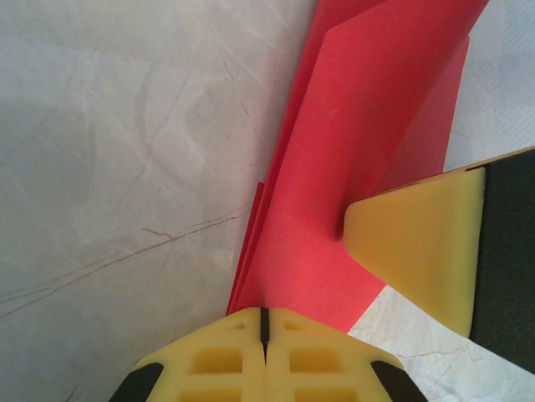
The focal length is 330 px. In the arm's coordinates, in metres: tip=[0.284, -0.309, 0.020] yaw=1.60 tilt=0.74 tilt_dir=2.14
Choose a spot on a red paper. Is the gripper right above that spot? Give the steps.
Red paper: at (381, 87)
Spot straight below the gripper: (257, 321)
Gap right in the picture ≈ 0.045 m
Gap up in the picture ≈ 0.072 m
Picture right, in the arm's axes = (cos(yaw), sin(yaw)) = (cos(1.60), sin(1.60)) = (-0.029, 1.000)
Picture up, in the arm's axes = (-sin(yaw), cos(yaw)) = (-1.000, -0.029)
Move = gap right · picture right + gap up · picture up = 0.045 · (-0.029, 1.000) + 0.072 · (-1.000, -0.029) = (-0.073, 0.043) m
Target = tip + move = (0.284, -0.309) + (-0.073, 0.043) = (0.211, -0.266) m
Distance to move = √((-0.073)² + 0.043²) = 0.085 m
Lined up (within 0.02 m)? 0.085 ≥ 0.02, so no
